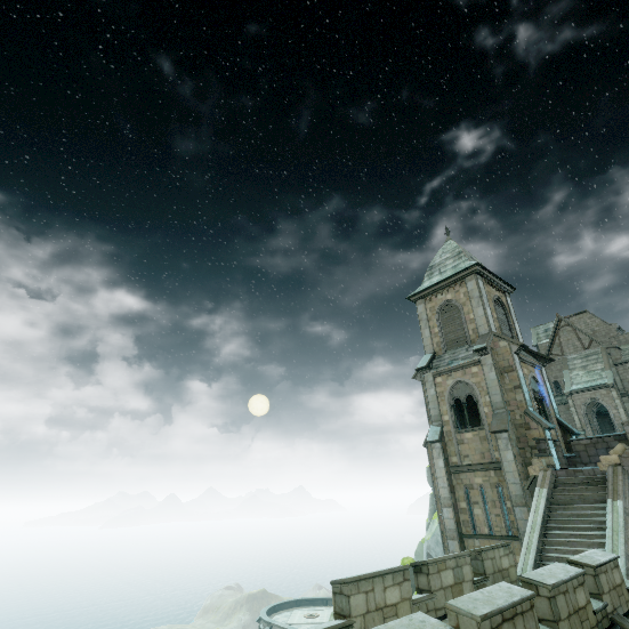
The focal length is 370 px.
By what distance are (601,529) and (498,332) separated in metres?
12.4

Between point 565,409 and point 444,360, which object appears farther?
point 565,409

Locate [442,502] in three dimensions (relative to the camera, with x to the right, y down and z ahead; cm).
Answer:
(755, 1125, 2122)

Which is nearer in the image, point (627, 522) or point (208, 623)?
point (627, 522)

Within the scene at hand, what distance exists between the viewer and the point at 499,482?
64.6 feet

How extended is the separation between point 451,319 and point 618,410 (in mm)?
28199

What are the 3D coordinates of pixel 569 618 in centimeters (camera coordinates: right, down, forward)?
(547, 657, 762)

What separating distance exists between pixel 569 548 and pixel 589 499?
275cm

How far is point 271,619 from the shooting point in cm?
4045

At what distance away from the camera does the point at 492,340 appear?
2291 centimetres

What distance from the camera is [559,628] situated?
7.28m

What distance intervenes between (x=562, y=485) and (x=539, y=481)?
91cm

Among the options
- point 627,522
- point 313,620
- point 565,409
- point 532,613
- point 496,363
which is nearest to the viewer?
point 532,613

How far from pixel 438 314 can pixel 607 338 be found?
40.2m

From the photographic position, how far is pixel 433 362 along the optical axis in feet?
83.1

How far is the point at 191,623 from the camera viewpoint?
75323mm

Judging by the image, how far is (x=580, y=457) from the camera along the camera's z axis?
19.6 m

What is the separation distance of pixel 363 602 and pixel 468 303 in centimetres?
2047

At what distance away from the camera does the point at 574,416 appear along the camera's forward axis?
41791 millimetres

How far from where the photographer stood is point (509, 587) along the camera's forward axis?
7220 mm

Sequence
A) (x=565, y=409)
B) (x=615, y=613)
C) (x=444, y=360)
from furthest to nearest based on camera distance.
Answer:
(x=565, y=409)
(x=444, y=360)
(x=615, y=613)

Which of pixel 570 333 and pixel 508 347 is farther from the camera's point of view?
pixel 570 333

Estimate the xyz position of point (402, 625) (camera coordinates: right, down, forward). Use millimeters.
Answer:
(1317, 4690, 5284)
